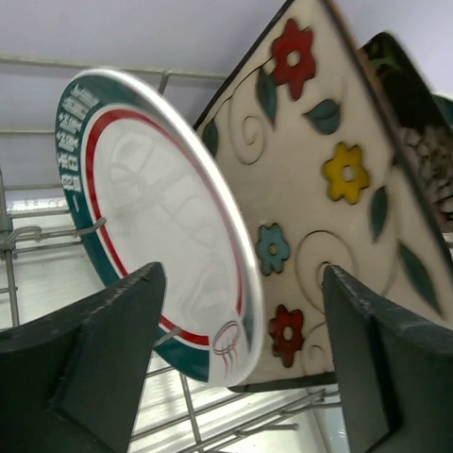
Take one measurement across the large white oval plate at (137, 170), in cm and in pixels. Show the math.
Real size ≈ 18.4 cm
Opposite edges: (83, 71), (238, 382)
Size in the image = √((238 - 83)² + (382 - 71)²) = 347 px
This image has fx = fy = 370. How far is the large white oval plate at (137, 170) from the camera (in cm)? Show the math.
Depth = focal length · real size / size in the image = 370 · 18.4 / 347 = 19.6 cm
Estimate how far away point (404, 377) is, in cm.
6.5
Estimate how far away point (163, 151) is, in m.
0.19
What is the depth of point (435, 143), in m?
0.25
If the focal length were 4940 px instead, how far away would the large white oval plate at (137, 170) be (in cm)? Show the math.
Depth = focal length · real size / size in the image = 4940 · 18.4 / 347 = 261.9 cm
